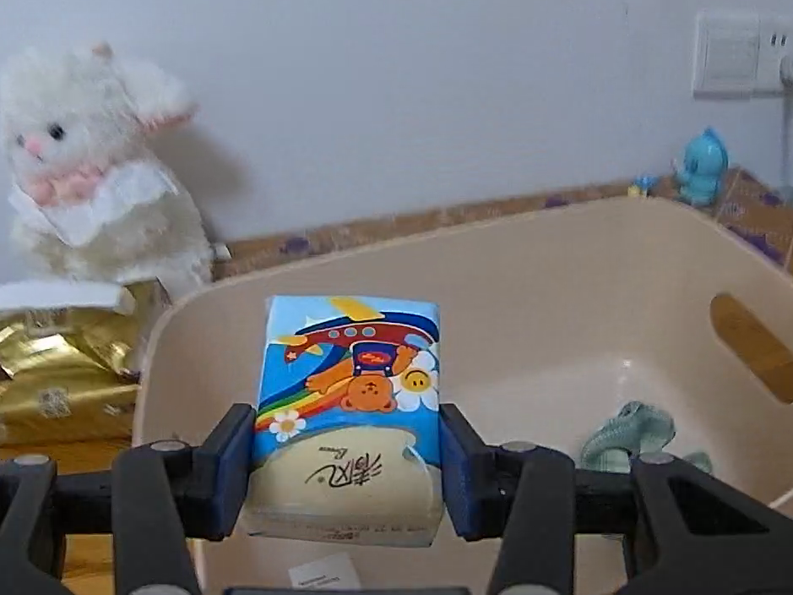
Would the beige bin at (x=577, y=312) be cut away before the middle if you cropped the photo bit by bit from its right side?
A) yes
B) no
Answer: A
Would swinging the camera left bring the beige bin at (x=577, y=312) closer to the middle of the image?
A) no
B) yes
Answer: A
